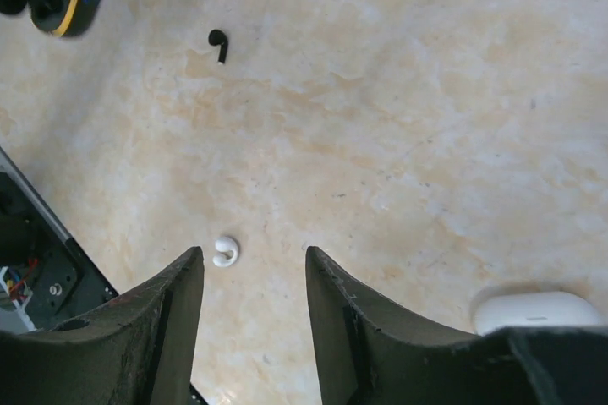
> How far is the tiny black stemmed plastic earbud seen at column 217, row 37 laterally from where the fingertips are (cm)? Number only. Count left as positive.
3.8
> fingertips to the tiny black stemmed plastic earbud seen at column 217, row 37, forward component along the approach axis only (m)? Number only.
0.256
